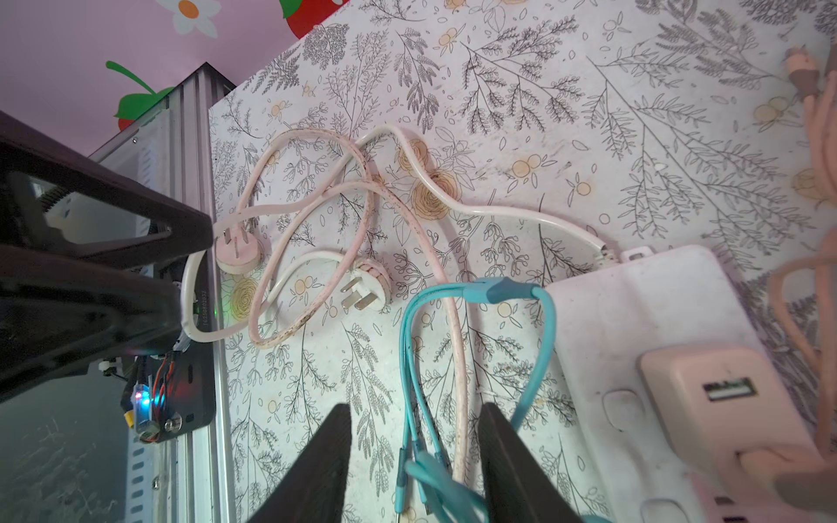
1. What forward distance along the gripper's pointing direction separates the fingertips from the white power strip at (x=658, y=302) (centimetres)?
Roughly 5.2 centimeters.
2. Should you shift left or right to be lined up with the white power strip at (x=658, y=302)?
Right.
